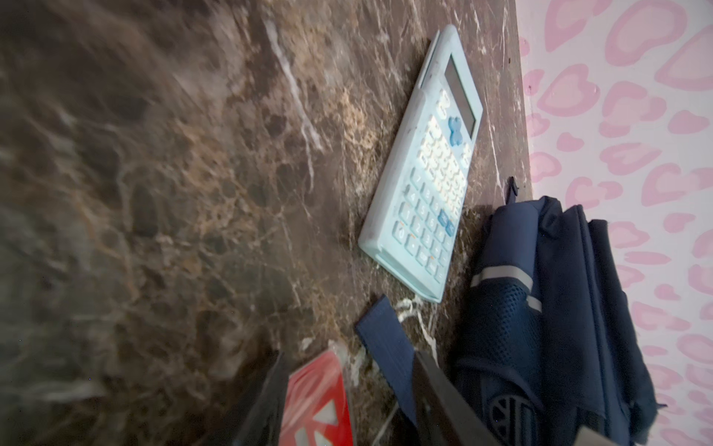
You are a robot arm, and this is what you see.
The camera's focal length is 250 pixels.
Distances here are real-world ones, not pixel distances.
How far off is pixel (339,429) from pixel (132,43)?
around 157 mm

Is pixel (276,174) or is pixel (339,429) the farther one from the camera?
pixel (339,429)

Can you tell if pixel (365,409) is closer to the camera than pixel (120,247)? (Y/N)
N

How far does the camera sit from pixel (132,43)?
around 66 mm

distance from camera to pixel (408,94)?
around 162 mm

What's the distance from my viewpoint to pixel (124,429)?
around 66 mm

